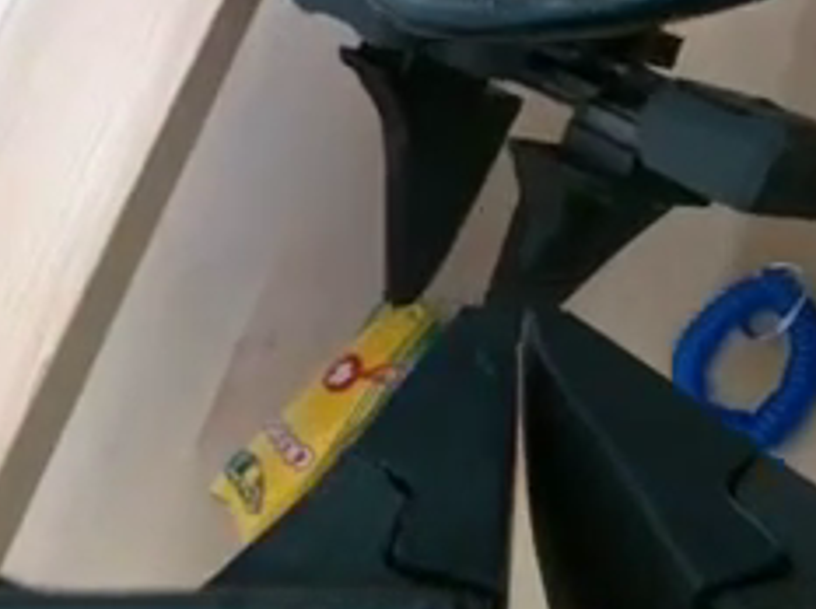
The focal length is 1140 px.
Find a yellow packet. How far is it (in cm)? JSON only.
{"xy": [271, 470], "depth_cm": 37.4}
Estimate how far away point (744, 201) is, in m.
0.242
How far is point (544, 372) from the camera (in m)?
0.089
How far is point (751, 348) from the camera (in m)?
0.325
